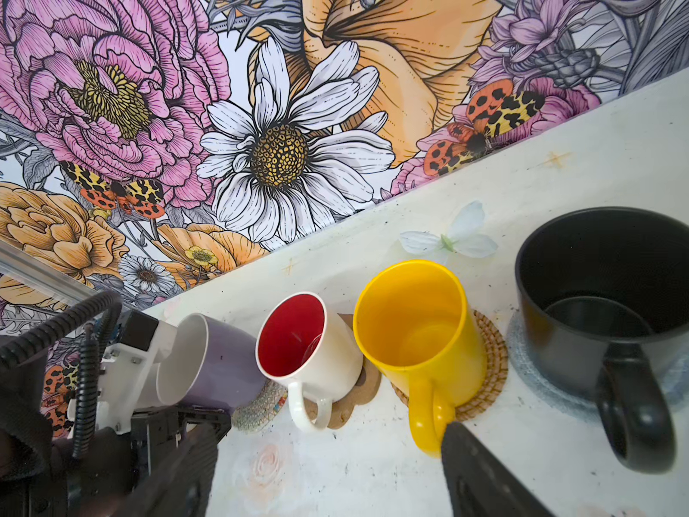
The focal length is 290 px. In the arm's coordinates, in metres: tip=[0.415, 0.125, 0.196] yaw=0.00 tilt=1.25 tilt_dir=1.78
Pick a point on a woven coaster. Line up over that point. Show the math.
Woven coaster: at (256, 409)
Spot straight below the gripper: (457, 497)
Error right in the image ≈ -0.210 m
Error up in the image ≈ 0.093 m
Image right, in the arm's axes = (cos(yaw), sin(yaw)) = (cos(0.00), sin(0.00)) = (1.000, 0.000)
Image up, in the arm's axes = (-sin(yaw), cos(yaw)) = (0.000, 1.000)
Move = error right · image right + error up · image up = -0.210 · (1.000, 0.000) + 0.093 · (0.000, 1.000) = (-0.210, 0.093) m
Target = tip + move = (0.415, 0.125) + (-0.210, 0.093) = (0.205, 0.218) m
Length of the move = √((-0.210)² + 0.093²) = 0.230 m
Lined up already (within 0.02 m)? 0.230 ≥ 0.02, so no
